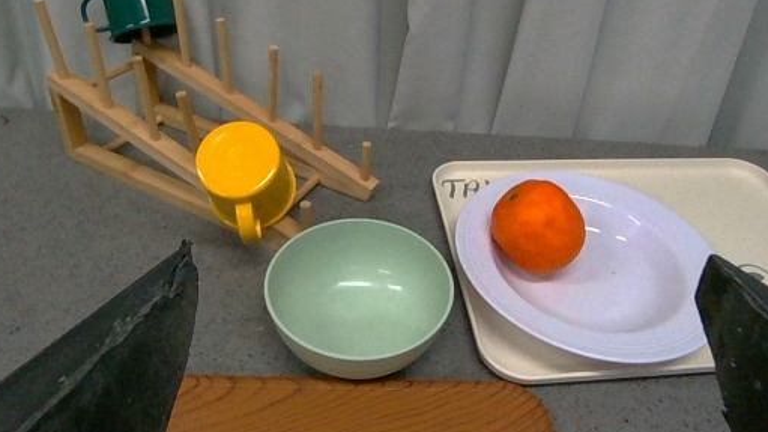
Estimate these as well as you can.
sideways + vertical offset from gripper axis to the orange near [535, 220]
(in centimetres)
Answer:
right by 11.0 centimetres, down by 21.3 centimetres
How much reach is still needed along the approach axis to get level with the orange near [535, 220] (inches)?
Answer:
12.4 inches
